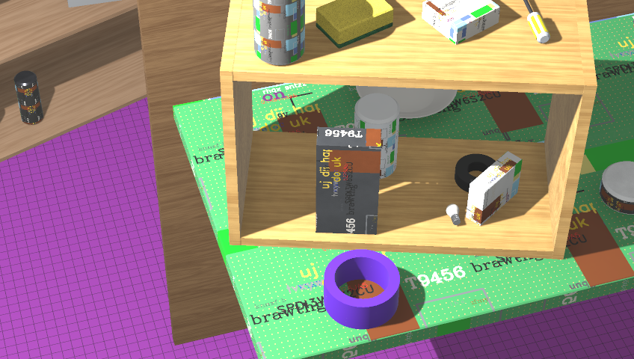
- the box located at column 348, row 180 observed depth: 1.99 metres
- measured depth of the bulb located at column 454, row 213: 2.08 metres
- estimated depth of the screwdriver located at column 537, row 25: 1.88 metres
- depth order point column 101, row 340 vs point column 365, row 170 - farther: point column 101, row 340
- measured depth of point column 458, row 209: 2.09 metres
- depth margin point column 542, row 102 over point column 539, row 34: 0.43 metres
